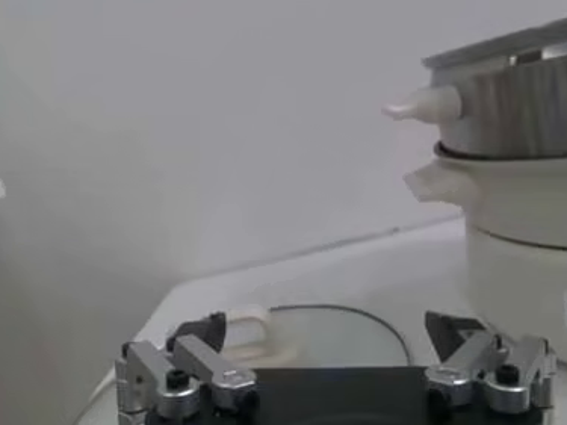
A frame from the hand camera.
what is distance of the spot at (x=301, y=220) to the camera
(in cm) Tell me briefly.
That's 71.3 centimetres.
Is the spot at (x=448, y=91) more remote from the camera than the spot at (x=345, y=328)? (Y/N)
N
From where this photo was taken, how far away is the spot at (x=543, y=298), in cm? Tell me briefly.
The camera is 31.1 centimetres from the spot at (x=543, y=298).
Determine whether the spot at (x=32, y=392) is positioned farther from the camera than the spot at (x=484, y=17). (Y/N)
Y
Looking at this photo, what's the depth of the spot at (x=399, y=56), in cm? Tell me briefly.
The camera is 64.6 centimetres from the spot at (x=399, y=56).
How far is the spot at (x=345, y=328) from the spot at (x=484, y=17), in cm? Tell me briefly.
roughly 44.2 centimetres
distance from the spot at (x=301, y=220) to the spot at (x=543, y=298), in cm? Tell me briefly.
Around 42.8 centimetres.
